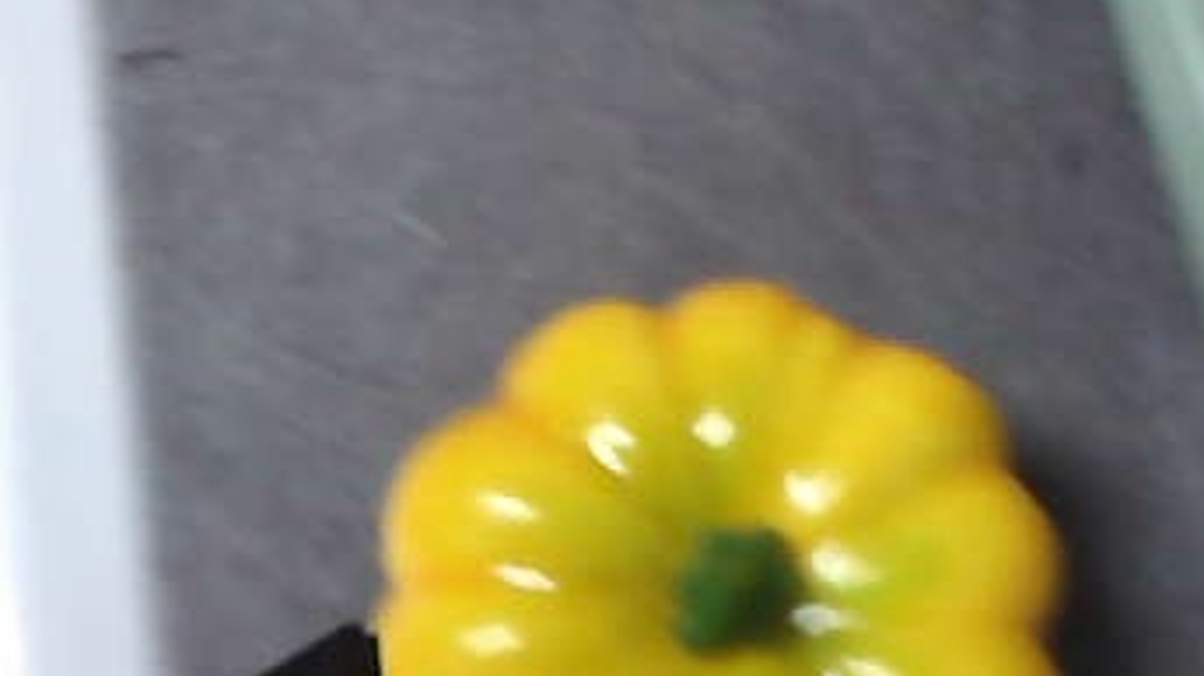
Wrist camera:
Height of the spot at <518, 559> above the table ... 4.6 centimetres
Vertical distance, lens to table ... 22.1 centimetres
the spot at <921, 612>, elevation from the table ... 4.5 centimetres
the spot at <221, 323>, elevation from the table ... 0.0 centimetres
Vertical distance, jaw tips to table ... 9.5 centimetres
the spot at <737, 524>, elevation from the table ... 4.5 centimetres
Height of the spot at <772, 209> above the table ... 0.0 centimetres
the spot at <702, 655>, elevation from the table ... 4.6 centimetres
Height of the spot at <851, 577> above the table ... 4.4 centimetres
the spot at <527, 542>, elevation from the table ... 4.6 centimetres
